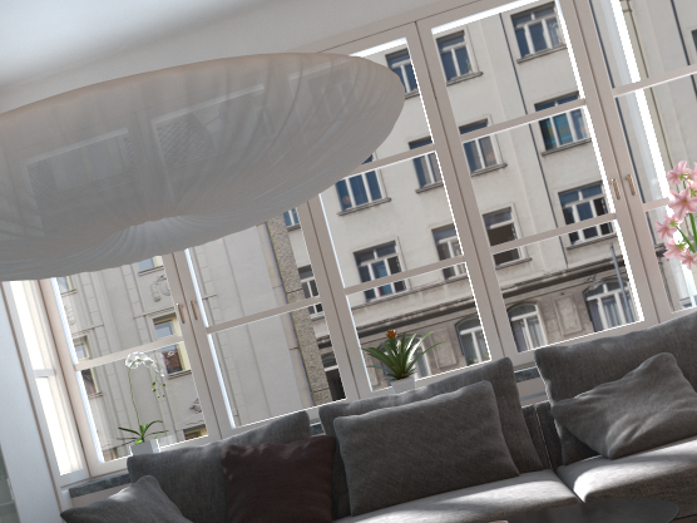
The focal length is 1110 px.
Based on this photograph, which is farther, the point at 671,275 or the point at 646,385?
the point at 671,275

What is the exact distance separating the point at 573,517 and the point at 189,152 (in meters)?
1.29

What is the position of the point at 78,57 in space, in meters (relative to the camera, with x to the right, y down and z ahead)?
(-1.29, -0.97, 5.39)

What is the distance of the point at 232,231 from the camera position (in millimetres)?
3247

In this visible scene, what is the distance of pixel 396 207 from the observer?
61.1 m

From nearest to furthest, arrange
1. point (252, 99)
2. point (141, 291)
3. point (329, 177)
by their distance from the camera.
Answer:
point (252, 99), point (329, 177), point (141, 291)

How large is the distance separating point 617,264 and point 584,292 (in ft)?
6.85

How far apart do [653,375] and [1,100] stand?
3.33 meters

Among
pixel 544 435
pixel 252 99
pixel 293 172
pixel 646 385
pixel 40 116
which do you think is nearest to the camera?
pixel 40 116

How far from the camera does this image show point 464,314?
5962cm

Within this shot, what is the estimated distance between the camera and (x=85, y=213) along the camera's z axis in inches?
99.5

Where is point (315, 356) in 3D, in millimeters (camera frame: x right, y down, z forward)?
(-1813, 5221, 61000)

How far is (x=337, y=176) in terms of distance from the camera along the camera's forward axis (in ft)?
9.98

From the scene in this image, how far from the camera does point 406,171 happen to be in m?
60.9

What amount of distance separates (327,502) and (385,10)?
2.35 meters

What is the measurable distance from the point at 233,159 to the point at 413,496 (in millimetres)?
2126

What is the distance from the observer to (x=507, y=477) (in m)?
4.22

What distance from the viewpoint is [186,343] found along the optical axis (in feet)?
17.3

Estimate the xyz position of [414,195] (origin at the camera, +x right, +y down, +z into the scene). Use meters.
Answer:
(3.46, -3.46, 60.77)

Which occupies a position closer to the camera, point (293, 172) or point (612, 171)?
point (293, 172)

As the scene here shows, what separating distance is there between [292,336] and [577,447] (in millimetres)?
57304

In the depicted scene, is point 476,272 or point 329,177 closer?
point 329,177

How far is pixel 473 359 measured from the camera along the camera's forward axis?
5929cm
